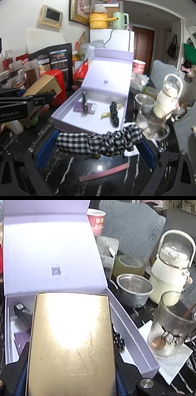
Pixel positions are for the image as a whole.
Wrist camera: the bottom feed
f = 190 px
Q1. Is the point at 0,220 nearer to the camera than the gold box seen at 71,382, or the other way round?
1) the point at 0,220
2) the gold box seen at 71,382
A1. 2) the gold box seen at 71,382

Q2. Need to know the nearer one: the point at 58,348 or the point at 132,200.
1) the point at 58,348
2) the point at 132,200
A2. 1) the point at 58,348

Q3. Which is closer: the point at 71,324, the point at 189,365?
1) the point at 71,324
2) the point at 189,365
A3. 1) the point at 71,324

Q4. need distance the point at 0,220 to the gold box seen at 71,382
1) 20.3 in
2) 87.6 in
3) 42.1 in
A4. 1) 20.3 in

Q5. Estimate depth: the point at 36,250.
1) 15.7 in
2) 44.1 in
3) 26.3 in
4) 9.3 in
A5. 1) 15.7 in

